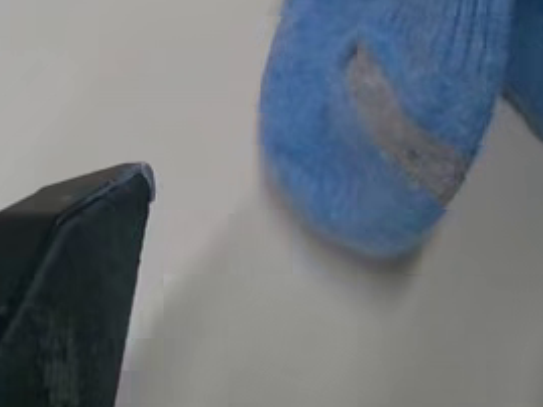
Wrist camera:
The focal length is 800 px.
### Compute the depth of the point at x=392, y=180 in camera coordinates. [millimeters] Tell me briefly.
The z-distance from the camera to the point at x=392, y=180 is 132 mm.

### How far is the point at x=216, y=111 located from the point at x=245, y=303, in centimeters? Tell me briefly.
Between the point at x=216, y=111 and the point at x=245, y=303, the distance is 5.1 cm.

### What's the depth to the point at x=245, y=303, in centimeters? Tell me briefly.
Along the camera's viewing axis, the point at x=245, y=303 is 15.0 cm out.

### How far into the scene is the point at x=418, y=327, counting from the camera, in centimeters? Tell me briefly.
From the lens, the point at x=418, y=327 is about 14.2 cm away.

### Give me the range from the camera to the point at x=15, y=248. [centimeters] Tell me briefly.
The point at x=15, y=248 has a depth from the camera of 7.5 cm.

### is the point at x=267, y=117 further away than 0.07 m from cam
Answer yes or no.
Yes

